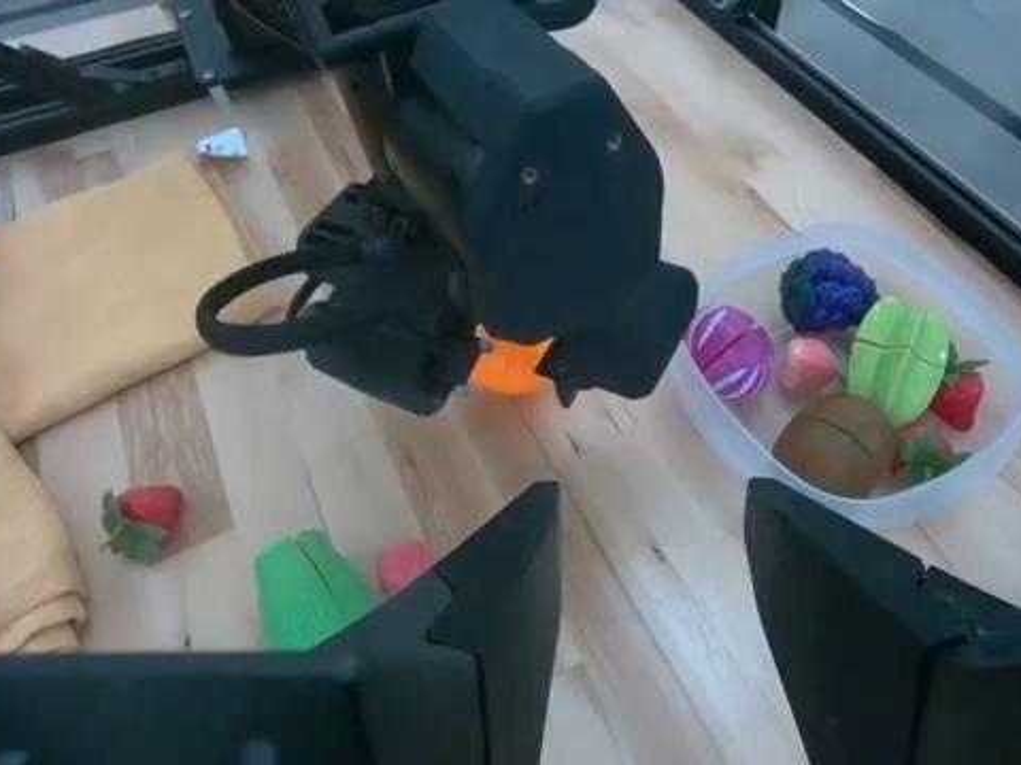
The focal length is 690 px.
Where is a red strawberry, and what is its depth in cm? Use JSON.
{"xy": [141, 517], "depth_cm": 34.1}
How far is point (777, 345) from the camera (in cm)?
41.5
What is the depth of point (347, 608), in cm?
30.3
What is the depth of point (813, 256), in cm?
40.3
